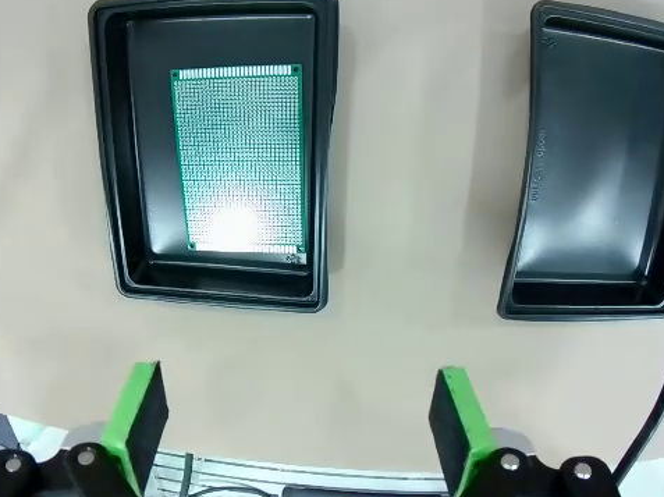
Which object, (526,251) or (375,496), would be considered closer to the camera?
(526,251)

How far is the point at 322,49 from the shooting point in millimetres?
245

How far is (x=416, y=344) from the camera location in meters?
0.35

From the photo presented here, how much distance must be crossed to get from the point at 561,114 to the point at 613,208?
7.6 centimetres

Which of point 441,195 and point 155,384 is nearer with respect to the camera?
point 155,384

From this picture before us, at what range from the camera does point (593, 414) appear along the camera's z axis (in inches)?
14.75

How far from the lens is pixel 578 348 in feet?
1.14

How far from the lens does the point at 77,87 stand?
0.28 metres

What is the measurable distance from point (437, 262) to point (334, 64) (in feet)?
0.48

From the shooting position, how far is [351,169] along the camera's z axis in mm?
299

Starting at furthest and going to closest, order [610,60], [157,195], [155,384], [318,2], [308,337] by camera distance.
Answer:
[308,337] > [157,195] > [610,60] > [318,2] > [155,384]

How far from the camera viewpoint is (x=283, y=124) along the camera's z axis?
28.7cm

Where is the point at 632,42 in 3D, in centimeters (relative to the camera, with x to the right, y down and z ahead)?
(19.0, -12.5, 25.1)

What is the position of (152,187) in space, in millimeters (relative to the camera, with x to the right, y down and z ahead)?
(-117, -40, 309)

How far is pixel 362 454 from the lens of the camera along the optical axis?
40.2cm

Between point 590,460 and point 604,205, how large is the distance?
252 mm

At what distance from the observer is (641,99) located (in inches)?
10.51

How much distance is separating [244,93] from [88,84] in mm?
105

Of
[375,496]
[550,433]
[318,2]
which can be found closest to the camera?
[318,2]

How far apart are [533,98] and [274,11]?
0.15 meters

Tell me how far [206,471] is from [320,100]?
0.56 meters

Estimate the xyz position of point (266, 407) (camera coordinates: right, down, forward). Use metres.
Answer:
(-0.051, 0.128, 0.384)
